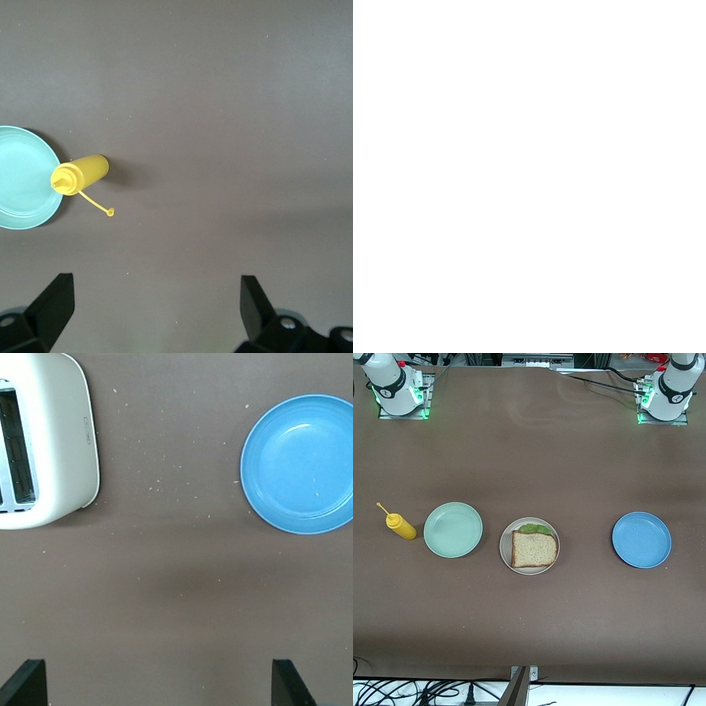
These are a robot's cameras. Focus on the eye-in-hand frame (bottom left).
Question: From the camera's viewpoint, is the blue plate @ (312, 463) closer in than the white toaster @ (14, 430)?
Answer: no

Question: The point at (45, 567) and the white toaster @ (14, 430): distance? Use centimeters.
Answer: 27.5

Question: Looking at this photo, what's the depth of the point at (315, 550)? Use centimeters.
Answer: 59.2

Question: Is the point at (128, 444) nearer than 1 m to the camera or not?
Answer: yes

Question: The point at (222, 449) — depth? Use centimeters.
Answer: 56.9

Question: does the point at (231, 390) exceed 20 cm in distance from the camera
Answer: yes

